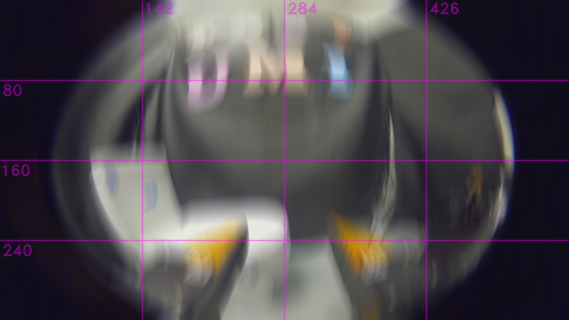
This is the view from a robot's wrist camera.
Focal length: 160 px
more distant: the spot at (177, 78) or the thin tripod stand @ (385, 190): the thin tripod stand @ (385, 190)
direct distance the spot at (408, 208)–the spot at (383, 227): 27.9 centimetres
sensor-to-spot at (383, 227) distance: 99.1 centimetres
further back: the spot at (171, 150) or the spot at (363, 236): the spot at (363, 236)
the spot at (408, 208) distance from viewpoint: 90.2 centimetres
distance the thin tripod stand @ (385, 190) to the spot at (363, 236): 44.6 centimetres
